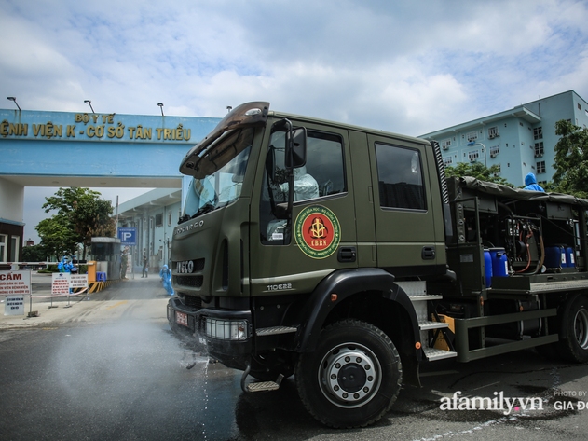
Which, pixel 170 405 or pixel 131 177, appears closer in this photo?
pixel 170 405

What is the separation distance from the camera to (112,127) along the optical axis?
17181 millimetres

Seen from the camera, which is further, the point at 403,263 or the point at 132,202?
the point at 132,202

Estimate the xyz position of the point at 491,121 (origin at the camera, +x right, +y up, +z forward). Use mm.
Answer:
(22645, 11320, 46443)

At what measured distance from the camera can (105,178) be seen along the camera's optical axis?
17.4 meters

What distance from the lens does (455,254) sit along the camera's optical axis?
4.95 metres

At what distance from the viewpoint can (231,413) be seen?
4.11 m

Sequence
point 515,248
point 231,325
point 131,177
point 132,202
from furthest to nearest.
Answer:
1. point 132,202
2. point 131,177
3. point 515,248
4. point 231,325

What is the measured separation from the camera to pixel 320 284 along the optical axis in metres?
3.62

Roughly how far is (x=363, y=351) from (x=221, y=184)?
2.04 m

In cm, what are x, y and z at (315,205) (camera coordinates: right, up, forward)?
(20, 14, 375)

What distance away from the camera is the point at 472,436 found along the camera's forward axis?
344 centimetres

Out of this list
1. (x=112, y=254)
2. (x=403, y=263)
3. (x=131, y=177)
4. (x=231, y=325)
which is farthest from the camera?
(x=112, y=254)

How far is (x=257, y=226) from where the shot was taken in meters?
3.49

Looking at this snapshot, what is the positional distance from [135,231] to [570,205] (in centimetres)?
1933

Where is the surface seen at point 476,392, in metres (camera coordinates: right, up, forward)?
(2.08, -1.97, 4.63)

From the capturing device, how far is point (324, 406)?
137 inches

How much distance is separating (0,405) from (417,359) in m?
4.41

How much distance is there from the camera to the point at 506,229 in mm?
5894

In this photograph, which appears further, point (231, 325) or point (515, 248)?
point (515, 248)

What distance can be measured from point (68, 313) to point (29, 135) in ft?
28.2

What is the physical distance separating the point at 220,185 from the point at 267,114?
2.76 feet

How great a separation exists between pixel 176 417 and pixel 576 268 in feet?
21.0
